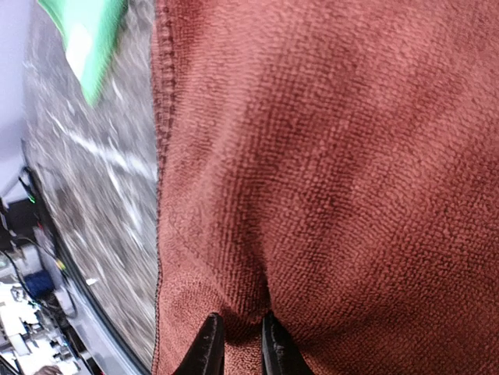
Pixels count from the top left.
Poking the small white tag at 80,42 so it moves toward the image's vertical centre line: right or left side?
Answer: left
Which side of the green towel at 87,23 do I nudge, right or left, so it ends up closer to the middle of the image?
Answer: left
